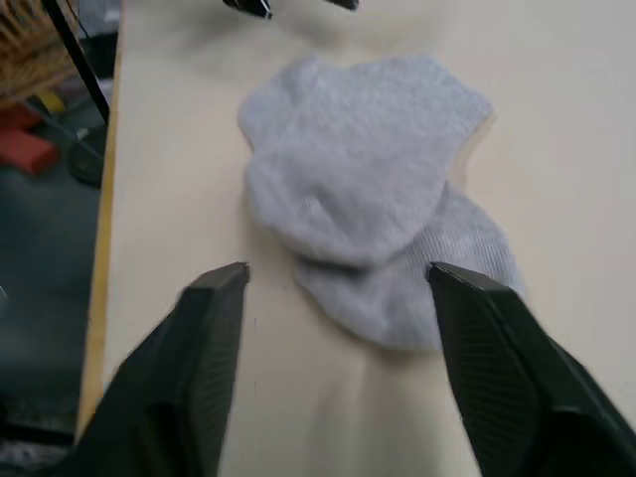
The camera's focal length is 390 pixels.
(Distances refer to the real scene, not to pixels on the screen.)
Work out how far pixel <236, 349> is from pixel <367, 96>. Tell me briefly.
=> Somewhere around 16.5 cm.
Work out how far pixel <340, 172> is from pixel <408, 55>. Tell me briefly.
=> Somewhere around 12.0 cm.
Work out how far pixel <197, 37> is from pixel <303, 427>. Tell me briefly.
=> Somewhere around 27.4 cm.
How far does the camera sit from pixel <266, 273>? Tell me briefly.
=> About 14.6 cm.
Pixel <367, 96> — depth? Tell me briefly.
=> Somewhere near 21.3 cm.
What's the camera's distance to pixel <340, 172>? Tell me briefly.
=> Looks like 17.0 cm.
